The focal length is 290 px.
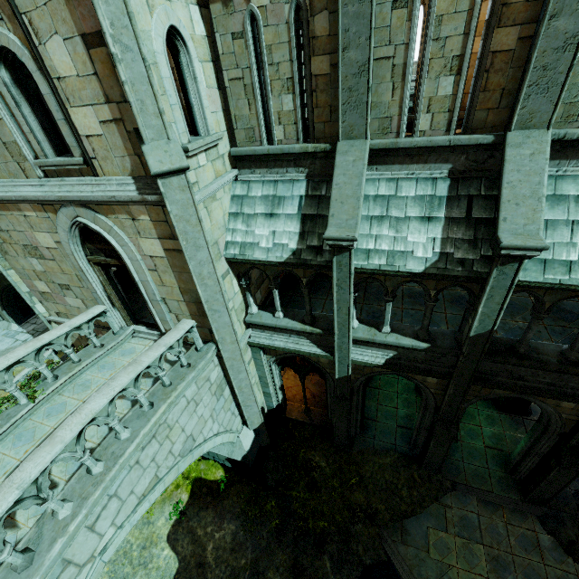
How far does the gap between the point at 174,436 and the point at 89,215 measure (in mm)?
5616

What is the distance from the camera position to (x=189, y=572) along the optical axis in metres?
9.34

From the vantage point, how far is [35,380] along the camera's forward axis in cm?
736

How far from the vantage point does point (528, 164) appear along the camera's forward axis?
5297 mm

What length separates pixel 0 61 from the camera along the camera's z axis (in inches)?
215

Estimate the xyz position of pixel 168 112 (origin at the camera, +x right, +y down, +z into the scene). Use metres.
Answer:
(-2.30, -3.37, 5.52)

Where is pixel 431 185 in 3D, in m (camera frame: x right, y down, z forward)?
(3.12, -2.27, 6.34)

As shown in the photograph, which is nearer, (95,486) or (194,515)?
(95,486)

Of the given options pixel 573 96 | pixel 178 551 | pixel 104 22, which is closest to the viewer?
pixel 104 22

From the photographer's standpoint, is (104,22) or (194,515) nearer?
(104,22)

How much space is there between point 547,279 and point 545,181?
183 centimetres

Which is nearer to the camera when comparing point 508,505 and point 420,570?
point 420,570

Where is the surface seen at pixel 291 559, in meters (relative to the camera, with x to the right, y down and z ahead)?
(0.07, 8.75, 9.38)

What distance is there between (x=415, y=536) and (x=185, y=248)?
11.4 m

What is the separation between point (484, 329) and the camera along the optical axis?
21.7 ft

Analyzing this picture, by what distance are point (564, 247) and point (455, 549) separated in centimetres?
958

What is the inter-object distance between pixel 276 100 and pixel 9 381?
28.8 feet

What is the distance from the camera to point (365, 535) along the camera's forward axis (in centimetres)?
962

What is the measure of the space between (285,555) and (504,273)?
10693mm

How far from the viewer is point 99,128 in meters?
5.55

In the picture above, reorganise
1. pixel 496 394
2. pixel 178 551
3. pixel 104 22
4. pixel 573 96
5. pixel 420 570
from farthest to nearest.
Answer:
pixel 178 551 → pixel 420 570 → pixel 496 394 → pixel 573 96 → pixel 104 22

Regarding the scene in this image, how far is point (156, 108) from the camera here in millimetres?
5039

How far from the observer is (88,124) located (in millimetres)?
5578
